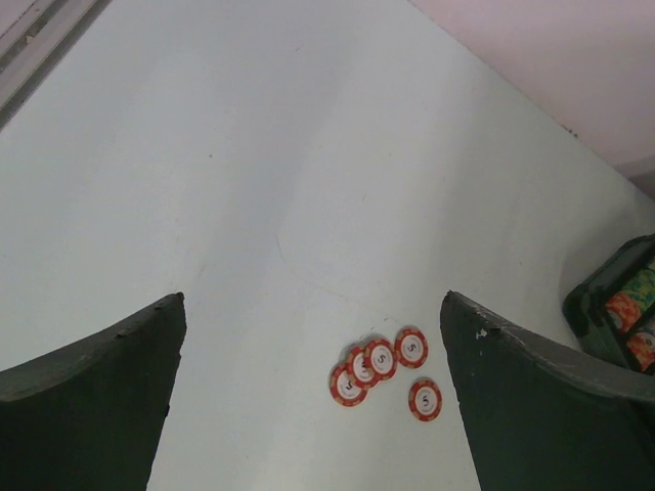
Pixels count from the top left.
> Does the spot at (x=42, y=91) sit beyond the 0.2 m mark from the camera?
yes
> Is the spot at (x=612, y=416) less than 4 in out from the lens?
yes
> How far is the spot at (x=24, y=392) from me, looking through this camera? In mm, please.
approximately 68 mm
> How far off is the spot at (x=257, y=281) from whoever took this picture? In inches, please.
approximately 15.3 in
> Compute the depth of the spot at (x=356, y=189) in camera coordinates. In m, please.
approximately 0.460 m
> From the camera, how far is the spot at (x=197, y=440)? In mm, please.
approximately 338 mm
